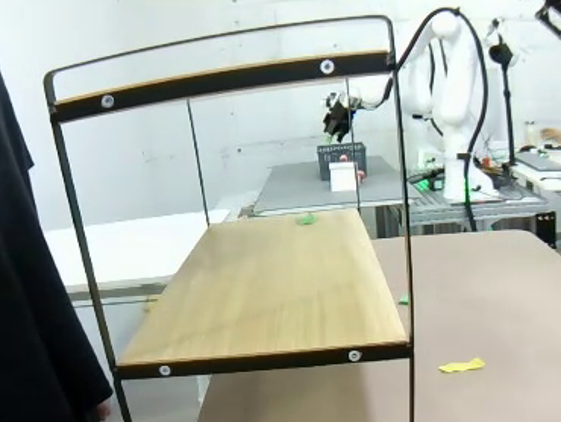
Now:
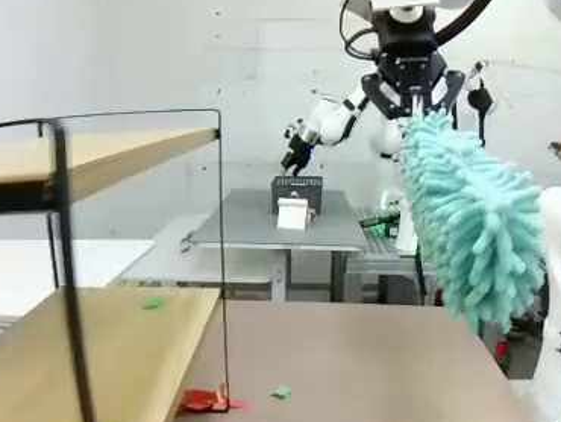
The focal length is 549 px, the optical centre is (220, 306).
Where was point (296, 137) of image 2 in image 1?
[337, 104]
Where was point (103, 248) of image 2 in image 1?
[184, 216]
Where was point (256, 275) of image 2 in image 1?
hidden
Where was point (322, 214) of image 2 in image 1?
[368, 176]
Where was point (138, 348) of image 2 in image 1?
[323, 244]
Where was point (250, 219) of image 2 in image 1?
[304, 186]
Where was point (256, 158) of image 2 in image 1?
[289, 135]
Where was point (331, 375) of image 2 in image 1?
[441, 284]
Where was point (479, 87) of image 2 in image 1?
[499, 42]
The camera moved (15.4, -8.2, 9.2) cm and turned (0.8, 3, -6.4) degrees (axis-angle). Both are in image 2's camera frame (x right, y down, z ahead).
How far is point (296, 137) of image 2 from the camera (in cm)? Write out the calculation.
Same point in image 1: (337, 104)
Lens distortion: too large to triangulate
Depth ≈ 197.2 cm
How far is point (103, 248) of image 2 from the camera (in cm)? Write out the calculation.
Same point in image 1: (184, 216)
Lens distortion: small
Corrected for the turn = (184, 216) rotated by (-0.8, -3, 6.4) degrees = (165, 218)
Disparity in x = 165 − 103 = 62 px
Pixels from centre = 165 − 220 = -55 px
Depth = (focal length × move right − pixels from centre × move ahead) ÷ disparity = (549 × 15.4 − (-55) × 9.2) ÷ 62 = (8454.6 − (-506)) ÷ 62 = 8960.6 ÷ 62 = 144.5 cm
